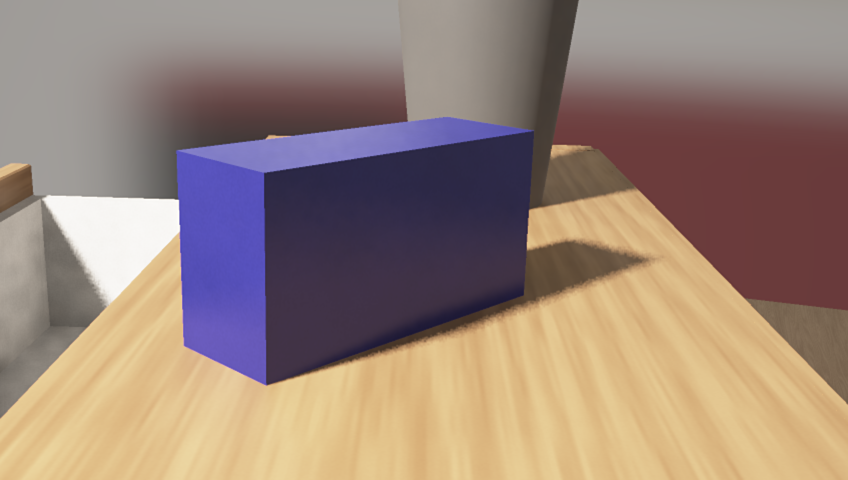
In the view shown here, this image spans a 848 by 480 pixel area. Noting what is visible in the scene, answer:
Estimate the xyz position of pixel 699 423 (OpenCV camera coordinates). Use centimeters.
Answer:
(6.3, 4.2, 22.1)

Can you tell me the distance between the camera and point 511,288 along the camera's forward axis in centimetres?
30.0

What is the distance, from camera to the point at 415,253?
26.4 cm

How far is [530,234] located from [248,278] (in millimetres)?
170

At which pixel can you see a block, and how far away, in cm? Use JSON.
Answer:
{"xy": [348, 239], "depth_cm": 24.4}

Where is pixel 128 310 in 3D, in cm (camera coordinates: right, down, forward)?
(-8.5, 2.0, 28.1)

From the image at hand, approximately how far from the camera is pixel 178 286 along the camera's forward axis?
0.995ft

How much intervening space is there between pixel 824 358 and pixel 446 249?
13.048 ft

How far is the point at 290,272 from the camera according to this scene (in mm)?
232

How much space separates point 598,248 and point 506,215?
0.083 m

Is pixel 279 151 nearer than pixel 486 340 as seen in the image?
Yes

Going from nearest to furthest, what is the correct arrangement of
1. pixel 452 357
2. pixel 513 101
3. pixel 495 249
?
pixel 452 357 < pixel 495 249 < pixel 513 101

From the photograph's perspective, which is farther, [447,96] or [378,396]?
[447,96]

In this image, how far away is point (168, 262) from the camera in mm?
327

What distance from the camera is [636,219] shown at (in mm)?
408

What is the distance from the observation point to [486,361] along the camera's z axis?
253mm

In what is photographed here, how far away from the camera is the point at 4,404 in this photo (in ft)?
1.551

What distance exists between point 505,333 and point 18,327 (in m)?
0.355
